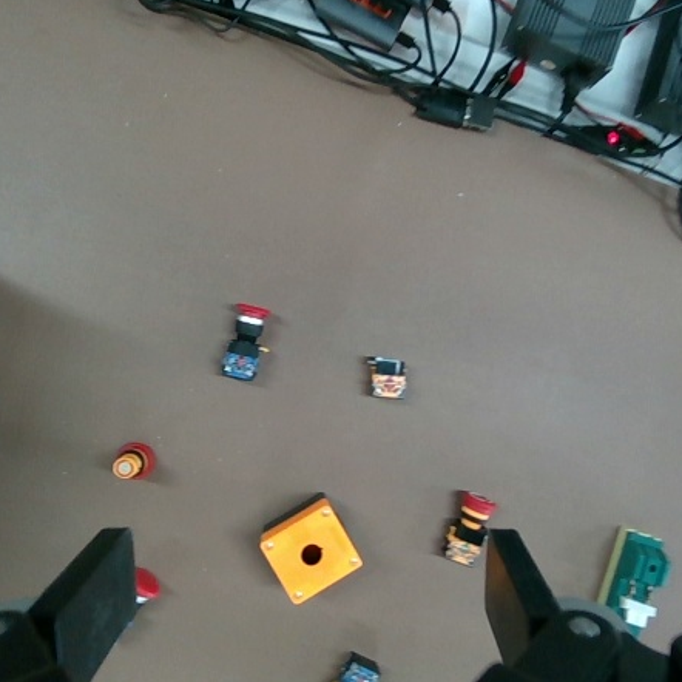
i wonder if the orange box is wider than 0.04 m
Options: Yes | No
Yes

